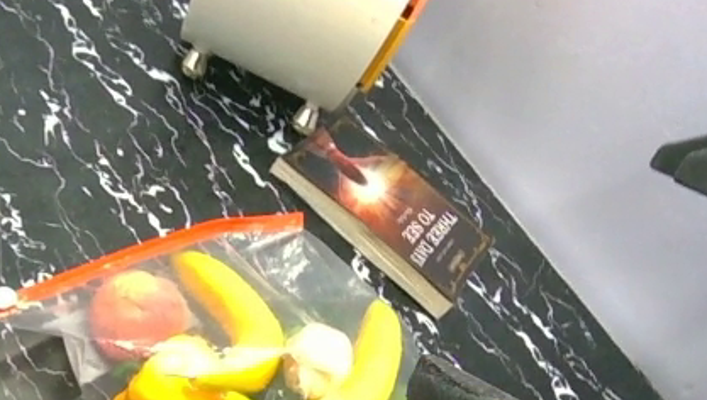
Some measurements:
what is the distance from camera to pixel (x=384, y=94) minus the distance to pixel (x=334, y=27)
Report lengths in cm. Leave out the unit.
24.0
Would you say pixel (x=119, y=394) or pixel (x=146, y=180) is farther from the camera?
pixel (x=146, y=180)
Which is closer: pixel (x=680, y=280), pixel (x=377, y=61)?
pixel (x=377, y=61)
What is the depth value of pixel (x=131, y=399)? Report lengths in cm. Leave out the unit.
43.0
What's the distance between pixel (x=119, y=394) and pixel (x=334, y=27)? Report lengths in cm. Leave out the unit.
35.8
